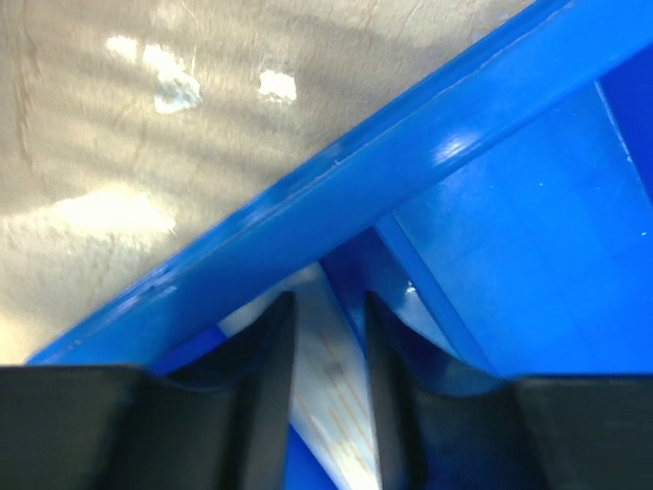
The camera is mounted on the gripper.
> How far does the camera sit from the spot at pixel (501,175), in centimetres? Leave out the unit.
14.3
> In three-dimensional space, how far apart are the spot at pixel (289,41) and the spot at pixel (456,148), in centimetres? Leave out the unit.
7.0
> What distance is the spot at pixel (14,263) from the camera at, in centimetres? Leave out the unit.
15.7
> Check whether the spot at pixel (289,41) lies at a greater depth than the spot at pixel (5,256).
no
